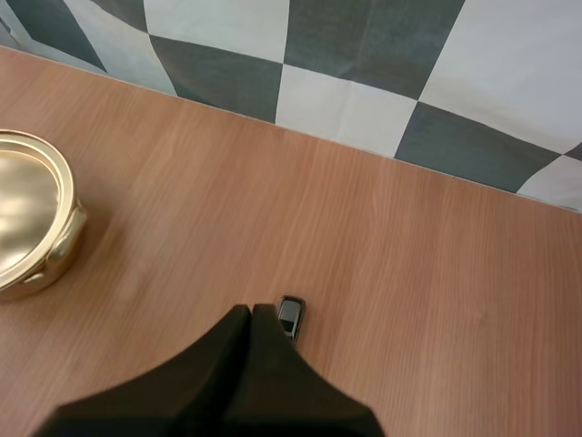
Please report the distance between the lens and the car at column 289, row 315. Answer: around 335 mm
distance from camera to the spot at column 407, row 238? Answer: around 399 mm
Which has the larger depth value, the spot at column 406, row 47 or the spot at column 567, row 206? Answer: the spot at column 567, row 206
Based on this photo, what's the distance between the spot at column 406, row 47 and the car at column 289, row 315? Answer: around 283 mm
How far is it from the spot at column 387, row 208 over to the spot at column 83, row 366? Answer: around 352 mm
